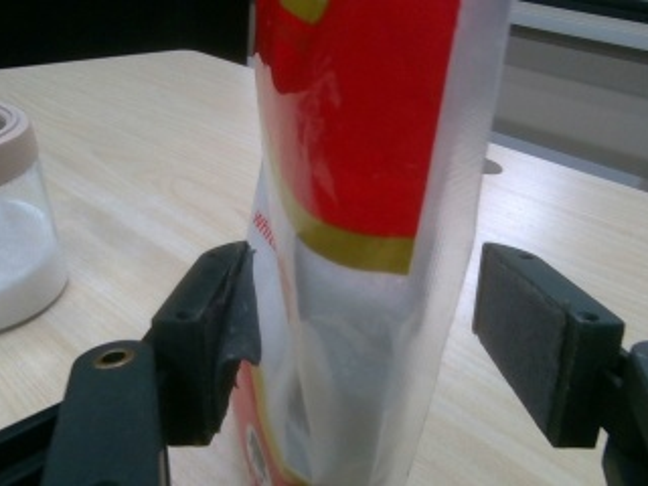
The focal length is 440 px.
From the camera's viewpoint, the closer of pixel (128, 96) and pixel (499, 179) is pixel (499, 179).
From the camera's viewpoint, the farther of pixel (509, 177) and pixel (207, 94) is pixel (207, 94).
Seen from the camera, pixel (205, 389) lies at a depth of 70 millimeters.
The camera is separated from pixel (1, 454) by 59 millimeters.
The camera is separated from pixel (632, 29) by 851 millimeters.
